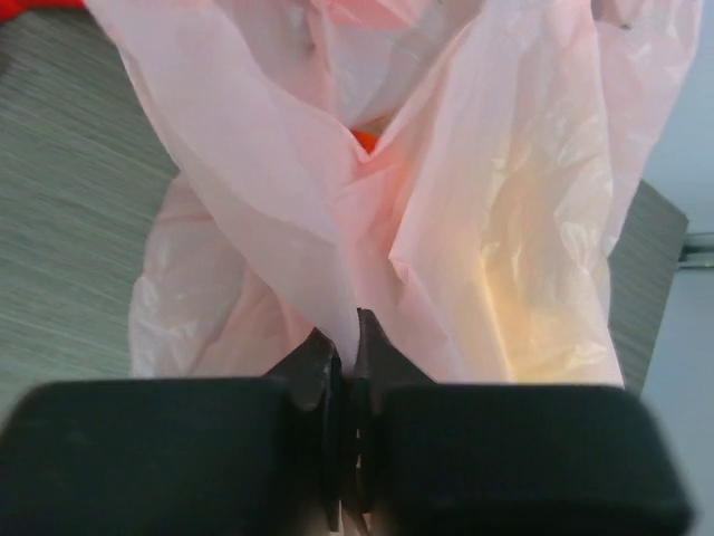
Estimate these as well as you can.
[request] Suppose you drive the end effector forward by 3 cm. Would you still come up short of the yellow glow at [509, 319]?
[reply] yes
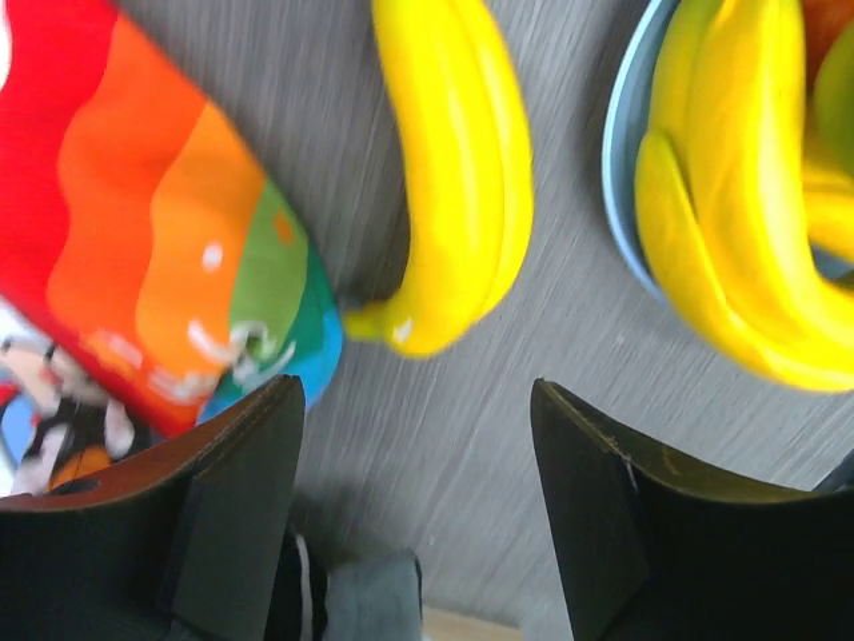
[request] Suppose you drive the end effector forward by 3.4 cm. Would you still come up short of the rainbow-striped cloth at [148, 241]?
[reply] yes
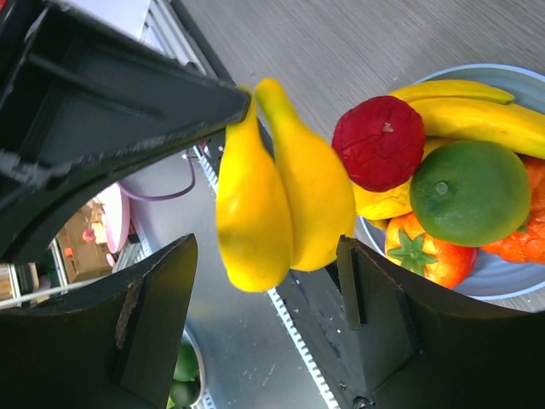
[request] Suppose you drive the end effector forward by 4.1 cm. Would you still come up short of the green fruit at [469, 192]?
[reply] yes
